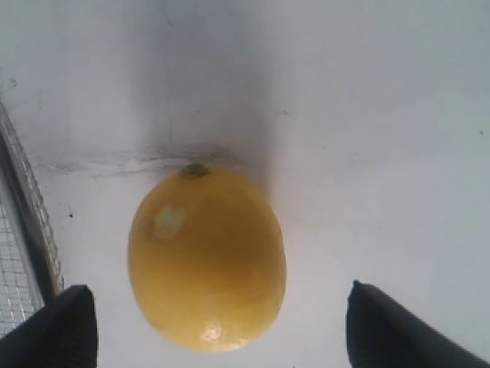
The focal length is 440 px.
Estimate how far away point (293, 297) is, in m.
0.188
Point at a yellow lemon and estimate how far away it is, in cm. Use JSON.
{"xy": [206, 257], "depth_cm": 13.1}
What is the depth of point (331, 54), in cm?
16.0
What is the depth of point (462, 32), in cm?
15.2
